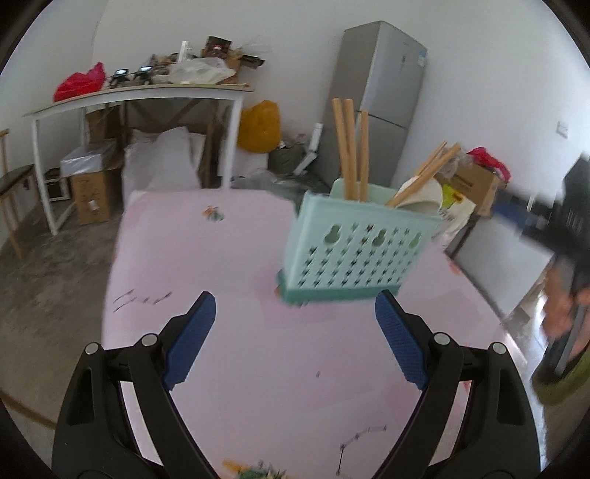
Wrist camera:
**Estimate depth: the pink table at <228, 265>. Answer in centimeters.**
30 centimeters

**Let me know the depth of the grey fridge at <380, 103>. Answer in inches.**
61 inches

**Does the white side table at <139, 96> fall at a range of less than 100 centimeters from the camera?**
yes

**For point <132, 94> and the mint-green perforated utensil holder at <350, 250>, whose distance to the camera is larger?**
point <132, 94>

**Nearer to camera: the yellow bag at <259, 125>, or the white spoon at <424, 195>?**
the white spoon

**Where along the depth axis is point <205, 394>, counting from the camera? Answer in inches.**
6 inches

